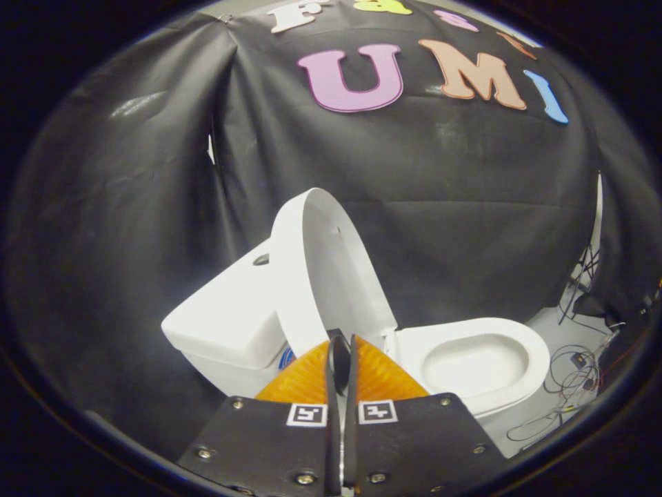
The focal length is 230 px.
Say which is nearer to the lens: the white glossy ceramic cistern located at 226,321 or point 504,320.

white glossy ceramic cistern located at 226,321

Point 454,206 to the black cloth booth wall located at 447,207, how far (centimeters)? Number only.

2.4

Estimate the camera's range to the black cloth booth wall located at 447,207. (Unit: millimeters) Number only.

616

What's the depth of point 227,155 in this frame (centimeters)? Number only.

54.4

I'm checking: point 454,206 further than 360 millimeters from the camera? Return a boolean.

True

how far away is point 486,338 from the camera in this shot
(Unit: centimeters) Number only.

40.8

